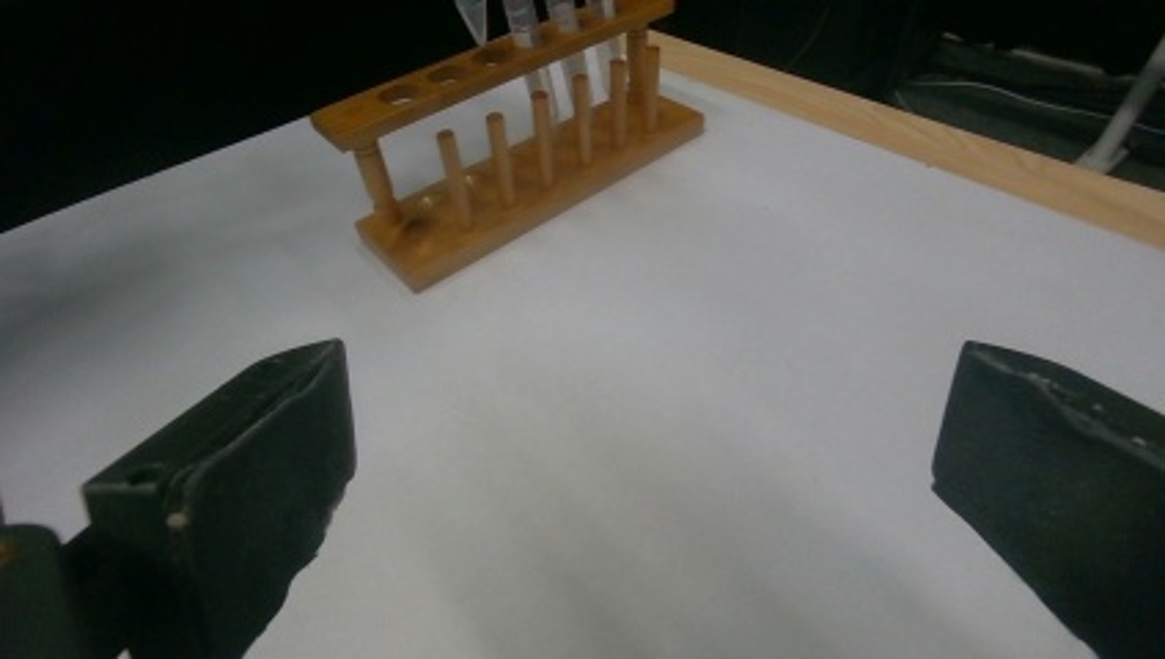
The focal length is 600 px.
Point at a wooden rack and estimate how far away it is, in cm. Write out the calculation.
Location: (435, 229)
Opposite edges: (372, 199), (658, 77)
Apparent span = √((658 - 372)² + (199 - 77)²) = 311 px
Physical span ≈ 19.6 cm
Distance from the camera = focal length × physical span / apparent span = 600 × 19.6 / 311 = 37.8 cm
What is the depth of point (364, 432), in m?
0.27
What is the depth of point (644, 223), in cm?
36.2
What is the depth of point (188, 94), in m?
0.52
